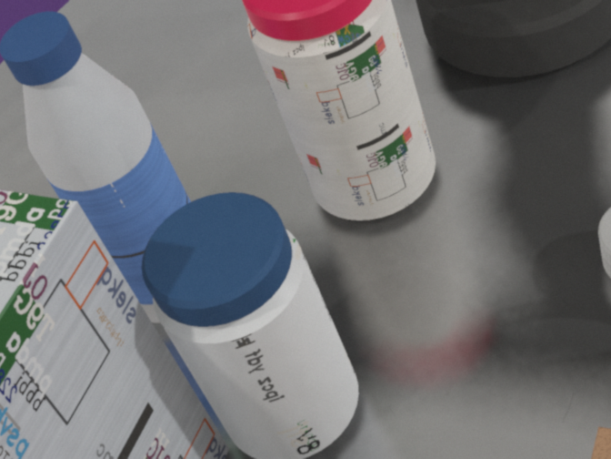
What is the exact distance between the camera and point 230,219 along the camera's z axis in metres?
0.457

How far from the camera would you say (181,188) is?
55.7 centimetres

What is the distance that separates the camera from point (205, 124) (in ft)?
2.208

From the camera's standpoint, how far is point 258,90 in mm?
679

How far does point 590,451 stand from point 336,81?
0.185 m

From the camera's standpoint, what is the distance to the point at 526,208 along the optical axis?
22.44 inches

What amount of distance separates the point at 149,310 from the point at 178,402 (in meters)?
0.102

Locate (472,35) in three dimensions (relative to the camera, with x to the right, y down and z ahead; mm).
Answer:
(84, -98, 613)

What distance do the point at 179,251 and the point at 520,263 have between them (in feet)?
0.570

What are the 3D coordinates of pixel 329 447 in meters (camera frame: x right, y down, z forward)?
(0.010, 0.092, 0.514)

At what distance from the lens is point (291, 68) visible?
517 millimetres

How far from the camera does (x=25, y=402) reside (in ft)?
1.311

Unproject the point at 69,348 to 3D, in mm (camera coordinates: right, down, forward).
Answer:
(-81, 41, 417)

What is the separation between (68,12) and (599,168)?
375mm

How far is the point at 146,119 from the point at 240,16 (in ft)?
0.718

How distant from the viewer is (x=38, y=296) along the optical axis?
39.9 centimetres

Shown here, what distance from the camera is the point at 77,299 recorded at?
16.43 inches
